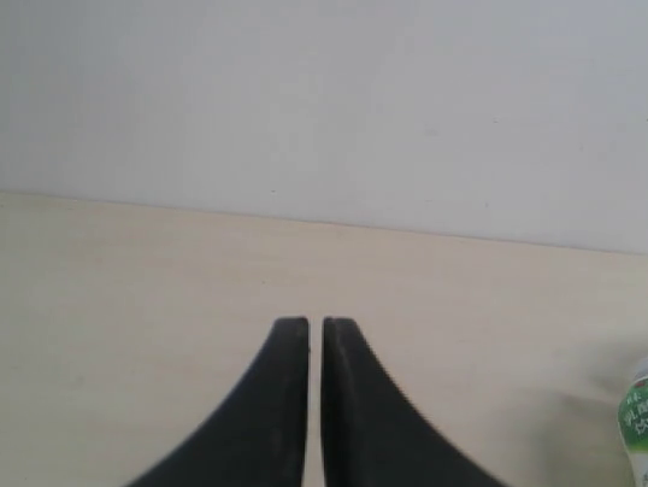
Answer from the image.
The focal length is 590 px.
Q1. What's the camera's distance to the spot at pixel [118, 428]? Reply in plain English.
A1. The photo places the spot at pixel [118, 428] at a depth of 39.5 centimetres.

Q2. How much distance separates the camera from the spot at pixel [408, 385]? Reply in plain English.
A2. From the viewpoint of this photo, the spot at pixel [408, 385] is 46.3 centimetres away.

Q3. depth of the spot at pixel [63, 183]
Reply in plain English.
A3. The camera sees the spot at pixel [63, 183] at a depth of 68.7 centimetres.

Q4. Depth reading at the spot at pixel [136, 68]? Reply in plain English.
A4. From the lens, the spot at pixel [136, 68] is about 61.3 centimetres away.

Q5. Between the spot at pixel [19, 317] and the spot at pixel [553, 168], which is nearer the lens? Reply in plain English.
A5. Of the spot at pixel [553, 168] and the spot at pixel [19, 317], nearest the camera position is the spot at pixel [19, 317].

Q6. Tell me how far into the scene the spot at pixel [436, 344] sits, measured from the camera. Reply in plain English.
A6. By my estimate, the spot at pixel [436, 344] is 51.4 centimetres from the camera.

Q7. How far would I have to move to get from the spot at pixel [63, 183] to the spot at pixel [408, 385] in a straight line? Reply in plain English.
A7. The straight-line distance between the spot at pixel [63, 183] and the spot at pixel [408, 385] is 46.6 centimetres.

